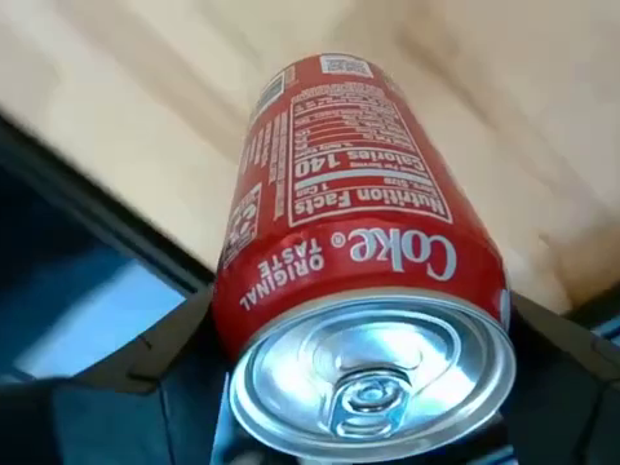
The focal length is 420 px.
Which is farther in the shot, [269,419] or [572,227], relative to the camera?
[572,227]

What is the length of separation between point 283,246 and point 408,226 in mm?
22

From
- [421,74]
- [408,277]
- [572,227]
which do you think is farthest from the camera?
[572,227]

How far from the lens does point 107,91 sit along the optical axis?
0.753 ft

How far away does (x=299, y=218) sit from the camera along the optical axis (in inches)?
2.96

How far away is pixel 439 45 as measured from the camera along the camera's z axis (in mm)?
187

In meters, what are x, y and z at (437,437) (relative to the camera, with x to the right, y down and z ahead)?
(0.027, 0.043, 0.088)

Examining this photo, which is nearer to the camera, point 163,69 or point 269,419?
point 269,419

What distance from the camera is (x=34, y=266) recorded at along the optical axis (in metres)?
0.302

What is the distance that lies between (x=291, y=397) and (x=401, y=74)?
0.538 feet

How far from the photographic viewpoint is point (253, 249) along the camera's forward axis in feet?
0.253

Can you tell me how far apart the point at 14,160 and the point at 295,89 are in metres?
0.224

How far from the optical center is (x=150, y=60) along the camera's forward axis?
0.710ft

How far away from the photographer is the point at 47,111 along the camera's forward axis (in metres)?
0.243

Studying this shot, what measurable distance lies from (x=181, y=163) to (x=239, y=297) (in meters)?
0.184

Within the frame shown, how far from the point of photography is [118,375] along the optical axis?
62 millimetres

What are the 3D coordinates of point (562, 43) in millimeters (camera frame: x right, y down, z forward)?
(109, -82, 177)
